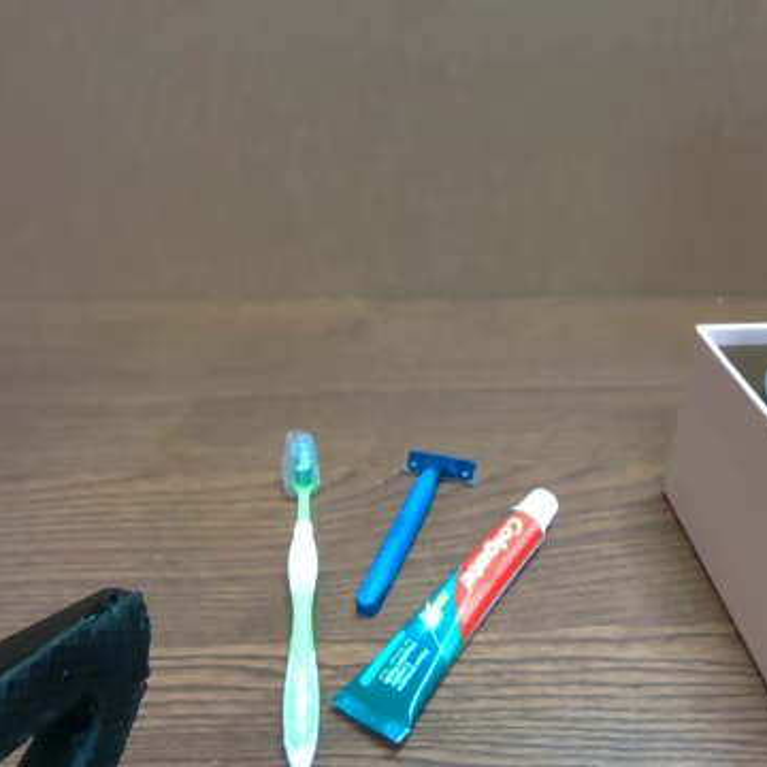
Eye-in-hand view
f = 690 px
the toothbrush left-right offset relative to the gripper:
Left by 95 mm
the toothbrush offset from the jaw tips along pointing direction:
254 mm
